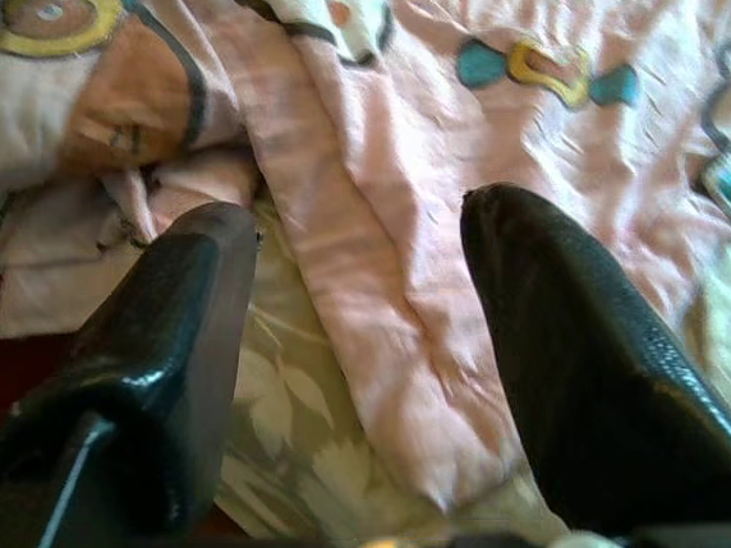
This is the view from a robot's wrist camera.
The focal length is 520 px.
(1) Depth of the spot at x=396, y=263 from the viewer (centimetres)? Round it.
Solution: approximately 29 centimetres
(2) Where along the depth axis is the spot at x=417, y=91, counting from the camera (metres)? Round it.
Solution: approximately 0.36 metres
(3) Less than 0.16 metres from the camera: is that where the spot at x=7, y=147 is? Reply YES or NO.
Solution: NO
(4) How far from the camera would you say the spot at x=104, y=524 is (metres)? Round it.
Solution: approximately 0.06 metres
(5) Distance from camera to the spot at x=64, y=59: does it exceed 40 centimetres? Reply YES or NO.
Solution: NO
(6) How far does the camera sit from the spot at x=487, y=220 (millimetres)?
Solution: approximately 91 millimetres
